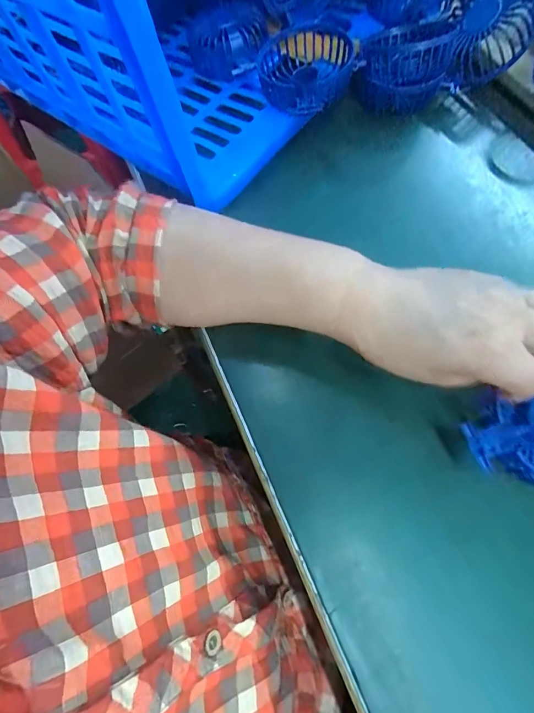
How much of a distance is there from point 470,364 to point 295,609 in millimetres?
257

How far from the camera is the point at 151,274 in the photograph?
0.252 metres

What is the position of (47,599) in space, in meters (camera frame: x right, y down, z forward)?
(-0.097, 0.108, 0.159)

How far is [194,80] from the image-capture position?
0.400m

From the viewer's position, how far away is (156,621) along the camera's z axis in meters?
0.205

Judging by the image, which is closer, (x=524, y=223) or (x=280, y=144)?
(x=524, y=223)

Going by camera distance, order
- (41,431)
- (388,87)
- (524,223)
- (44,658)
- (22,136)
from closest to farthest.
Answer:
(44,658)
(41,431)
(524,223)
(388,87)
(22,136)

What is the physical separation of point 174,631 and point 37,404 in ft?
0.516

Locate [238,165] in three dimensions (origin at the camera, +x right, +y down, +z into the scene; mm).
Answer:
(-28, -184, 346)

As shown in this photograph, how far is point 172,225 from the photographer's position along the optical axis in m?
0.247

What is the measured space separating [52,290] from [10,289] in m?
0.028

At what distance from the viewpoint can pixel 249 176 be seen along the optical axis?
14.01 inches

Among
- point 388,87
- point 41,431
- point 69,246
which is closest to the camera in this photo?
point 41,431

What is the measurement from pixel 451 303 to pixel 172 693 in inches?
10.26

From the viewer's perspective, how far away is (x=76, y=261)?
23.2cm

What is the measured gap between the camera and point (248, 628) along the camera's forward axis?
238 millimetres

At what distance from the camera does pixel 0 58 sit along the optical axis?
14.67 inches

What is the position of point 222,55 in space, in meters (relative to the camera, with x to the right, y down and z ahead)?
(-0.050, -0.333, 0.398)

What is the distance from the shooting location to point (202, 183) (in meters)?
0.309

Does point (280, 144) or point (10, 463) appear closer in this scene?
point (10, 463)

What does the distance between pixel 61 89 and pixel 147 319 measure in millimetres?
268

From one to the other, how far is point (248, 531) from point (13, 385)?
0.732 feet
